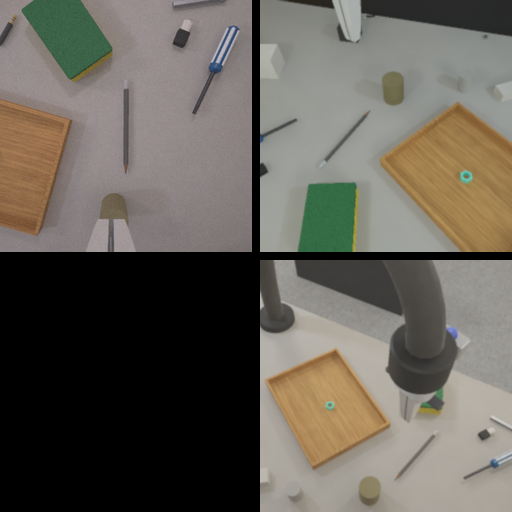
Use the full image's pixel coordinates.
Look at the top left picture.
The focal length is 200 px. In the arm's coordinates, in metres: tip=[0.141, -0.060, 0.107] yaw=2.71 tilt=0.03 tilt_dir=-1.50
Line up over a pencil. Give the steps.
Pencil: pixel (126, 123)
Going straight down, the gripper lands at: (113, 154)
Offset right in the image ~ 0.018 m
Offset up in the image ~ 0.047 m
Image right, in the arm's axes = (cos(yaw), sin(yaw)) = (cos(2.71), sin(2.71)) = (-0.908, 0.418)
Image up, in the arm's axes = (-sin(yaw), cos(yaw)) = (-0.418, -0.908)
Move = offset right * image right + offset up * image up = 0.018 * (-0.908, 0.418) + 0.047 * (-0.418, -0.908) = (-0.036, -0.035) m
Target = tip + move = (0.141, -0.060) + (-0.036, -0.035) = (0.105, -0.095) m
Distance to move = sqrt((-0.036)**2 + (-0.035)**2) = 0.050 m
Already lined up (within 0.02 m)? 0.050 >= 0.02, so no
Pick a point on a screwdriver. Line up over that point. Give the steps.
Screwdriver: pixel (219, 58)
Going straight down, the gripper lands at: (113, 154)
Offset right in the image ~ 0.146 m
Offset up in the image ~ 0.140 m
Image right, in the arm's axes = (cos(yaw), sin(yaw)) = (cos(2.71), sin(2.71)) = (-0.908, 0.418)
Image up, in the arm's axes = (-sin(yaw), cos(yaw)) = (-0.418, -0.908)
Move = offset right * image right + offset up * image up = 0.146 * (-0.908, 0.418) + 0.140 * (-0.418, -0.908) = (-0.191, -0.066) m
Target = tip + move = (0.141, -0.060) + (-0.191, -0.066) = (-0.050, -0.126) m
Distance to move = sqrt((-0.191)**2 + (-0.066)**2) = 0.202 m
Already lined up (within 0.02 m)? 0.202 >= 0.02, so no
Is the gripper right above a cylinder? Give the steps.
Cylinder: pixel (114, 208)
Going straight down, the gripper lands at: (113, 154)
Offset right in the image ~ 0.002 m
Offset up in the image ~ -0.061 m
Image right, in the arm's axes = (cos(yaw), sin(yaw)) = (cos(2.71), sin(2.71)) = (-0.908, 0.418)
Image up, in the arm's axes = (-sin(yaw), cos(yaw)) = (-0.418, -0.908)
Move = offset right * image right + offset up * image up = 0.002 * (-0.908, 0.418) + (-0.061) * (-0.418, -0.908) = (0.024, 0.056) m
Target = tip + move = (0.141, -0.060) + (0.024, 0.056) = (0.165, -0.004) m
Distance to move = sqrt(0.024**2 + 0.056**2) = 0.061 m
Lined up (within 0.02 m)? 0.061 >= 0.02, so no
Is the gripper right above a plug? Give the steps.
Plug: pixel (182, 34)
Going straight down, the gripper lands at: (113, 154)
Offset right in the image ~ 0.096 m
Offset up in the image ~ 0.175 m
Image right, in the arm's axes = (cos(yaw), sin(yaw)) = (cos(2.71), sin(2.71)) = (-0.908, 0.418)
Image up, in the arm's axes = (-sin(yaw), cos(yaw)) = (-0.418, -0.908)
Move = offset right * image right + offset up * image up = 0.096 * (-0.908, 0.418) + 0.175 * (-0.418, -0.908) = (-0.160, -0.119) m
Target = tip + move = (0.141, -0.060) + (-0.160, -0.119) = (-0.019, -0.179) m
Distance to move = sqrt((-0.160)**2 + (-0.119)**2) = 0.199 m
Lined up (within 0.02 m)? 0.199 >= 0.02, so no
